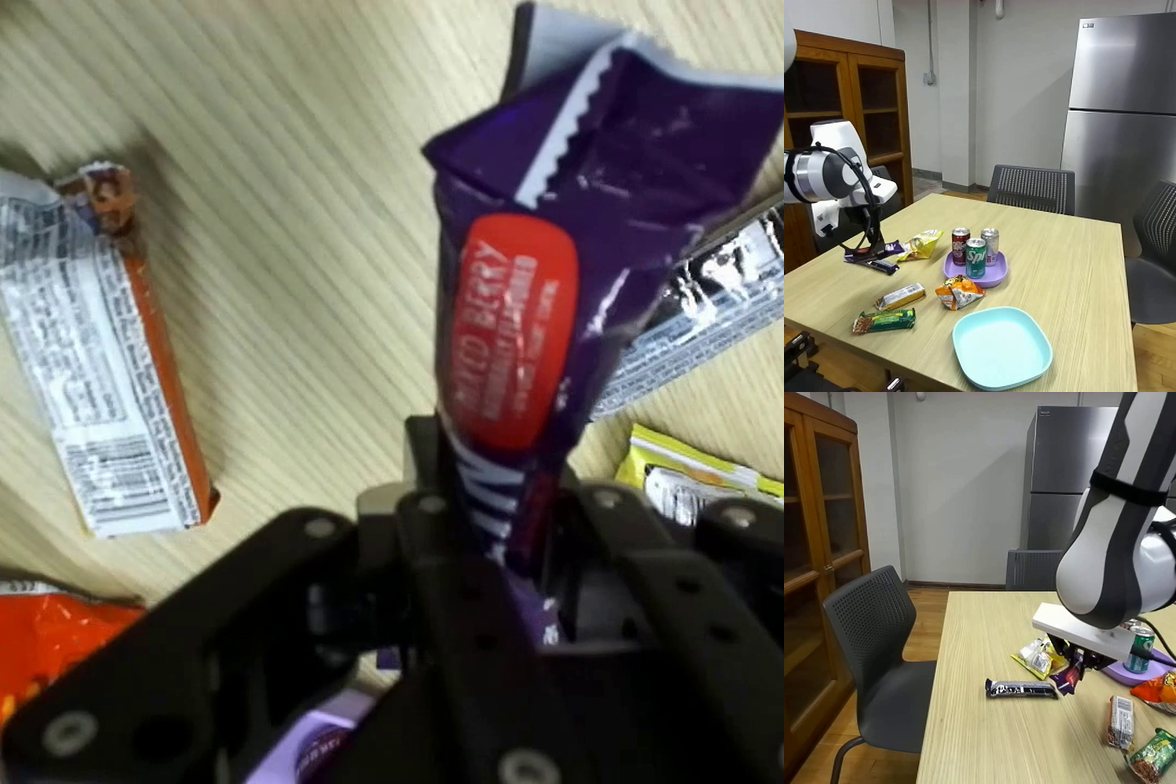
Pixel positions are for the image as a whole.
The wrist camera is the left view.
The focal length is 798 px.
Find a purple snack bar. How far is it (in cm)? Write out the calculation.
Location: (607, 207)
Opposite edges: (434, 196), (646, 319)
Span in pixels = √((646 − 434)² + (319 − 196)²) = 245 px
Physical span ≈ 3.6 cm
Distance from the camera = focal length × physical span ÷ span in pixels = 798 × 3.6 ÷ 245 = 11.7 cm
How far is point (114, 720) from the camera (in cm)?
8.5
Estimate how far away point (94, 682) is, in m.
0.090
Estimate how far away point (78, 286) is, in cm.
20.8
